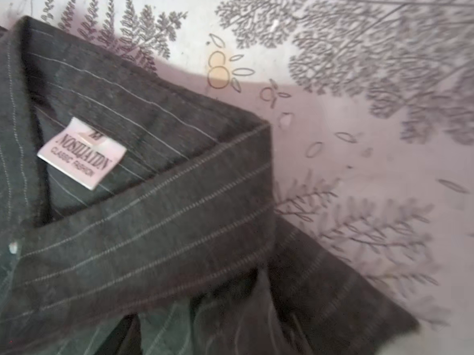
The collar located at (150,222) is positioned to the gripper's left.
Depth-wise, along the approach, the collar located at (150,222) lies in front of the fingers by 0.03 meters.
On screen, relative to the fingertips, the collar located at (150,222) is higher.
